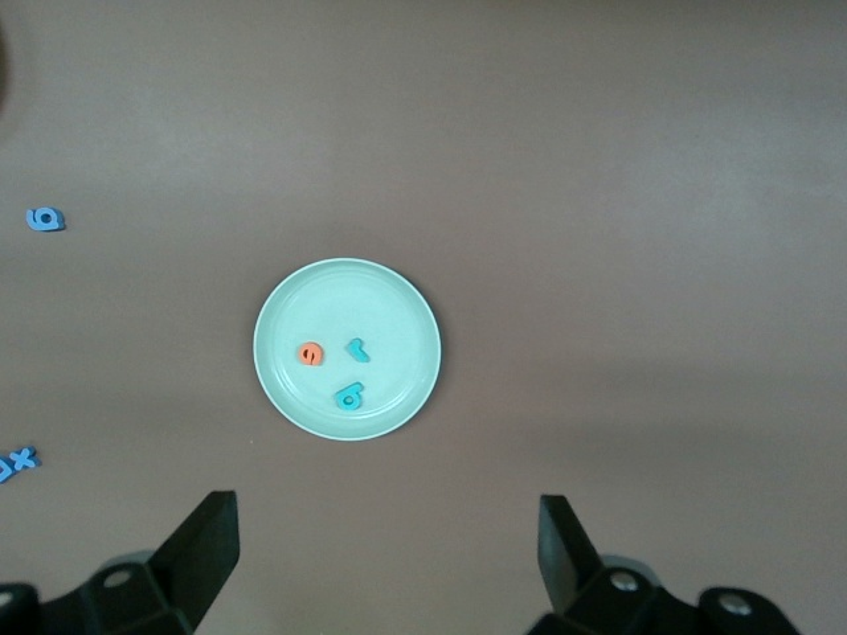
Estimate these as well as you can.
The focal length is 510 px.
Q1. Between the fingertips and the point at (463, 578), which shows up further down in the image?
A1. the point at (463, 578)

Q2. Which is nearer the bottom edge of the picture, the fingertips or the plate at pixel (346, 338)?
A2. the fingertips

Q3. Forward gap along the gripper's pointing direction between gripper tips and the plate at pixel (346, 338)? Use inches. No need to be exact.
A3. 16 in

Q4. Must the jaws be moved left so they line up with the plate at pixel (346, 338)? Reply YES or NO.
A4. YES

